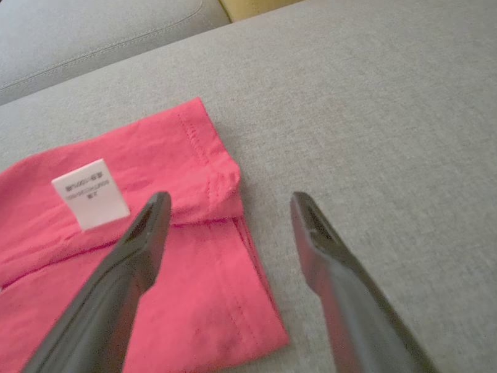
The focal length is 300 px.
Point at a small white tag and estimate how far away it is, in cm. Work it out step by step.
Pixel: (87, 189)
Endpoints: (70, 208), (115, 184)
Apparent size = sqrt((115 - 70)**2 + (208 - 184)**2) = 51 px
Physical size ~ 2.6 cm
Depth = focal length * physical size / apparent size = 300 * 2.6 / 51 = 15.3 cm
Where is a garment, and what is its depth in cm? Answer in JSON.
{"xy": [2, 243], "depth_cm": 18.0}
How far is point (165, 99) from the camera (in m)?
0.254
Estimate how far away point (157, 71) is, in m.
0.297
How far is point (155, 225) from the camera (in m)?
0.092
